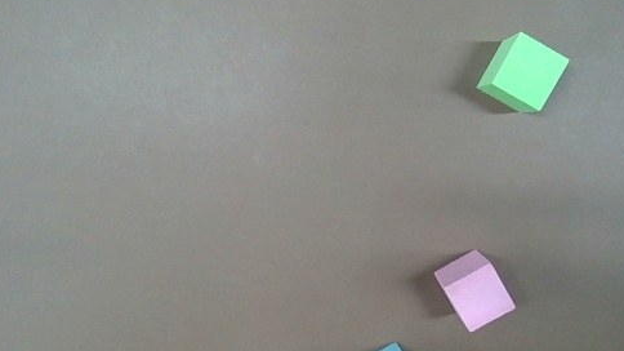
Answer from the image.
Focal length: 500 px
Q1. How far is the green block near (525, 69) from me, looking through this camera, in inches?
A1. The green block near (525, 69) sits about 20.5 inches away.

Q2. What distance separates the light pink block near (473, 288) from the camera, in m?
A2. Roughly 0.565 meters.

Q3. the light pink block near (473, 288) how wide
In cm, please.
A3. It's about 5.9 centimeters across.

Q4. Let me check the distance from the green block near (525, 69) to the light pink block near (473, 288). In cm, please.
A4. Roughly 24.4 centimeters in a straight line.

